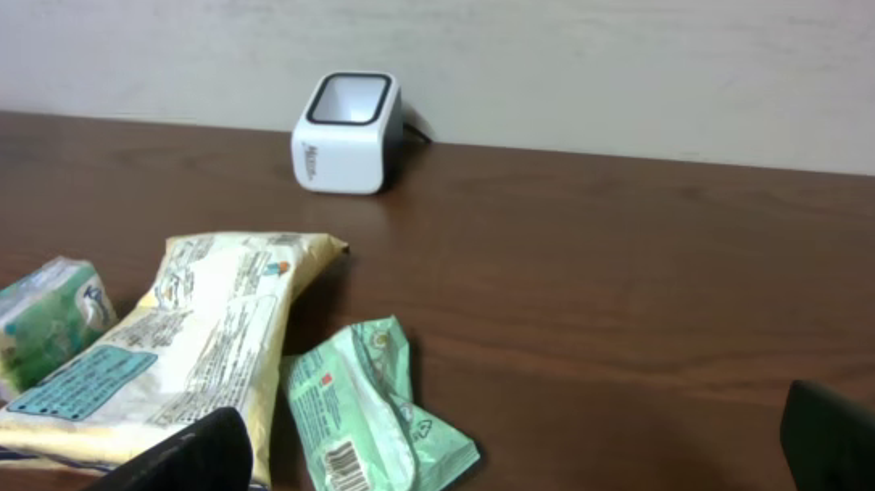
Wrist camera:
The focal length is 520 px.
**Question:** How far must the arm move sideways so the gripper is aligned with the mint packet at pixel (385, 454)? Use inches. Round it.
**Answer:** left by 2 in

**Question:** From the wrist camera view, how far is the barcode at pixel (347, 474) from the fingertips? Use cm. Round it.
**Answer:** 16 cm

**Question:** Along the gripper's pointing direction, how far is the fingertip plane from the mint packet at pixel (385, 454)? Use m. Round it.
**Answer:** 0.10 m

